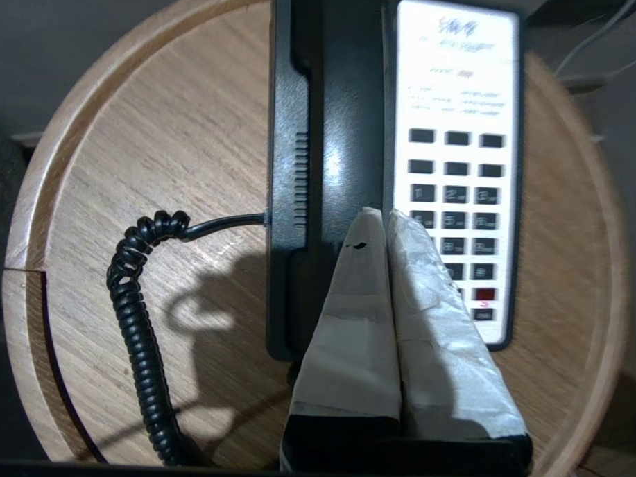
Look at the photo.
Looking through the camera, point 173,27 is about 28.8 cm away.
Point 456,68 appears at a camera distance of 25.7 cm.
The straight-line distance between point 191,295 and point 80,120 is 12.2 cm.
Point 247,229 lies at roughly 28.7 cm from the camera.
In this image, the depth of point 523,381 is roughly 32.3 cm.
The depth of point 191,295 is 27.9 cm.
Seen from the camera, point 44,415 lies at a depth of 25.8 cm.
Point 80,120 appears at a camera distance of 27.5 cm.
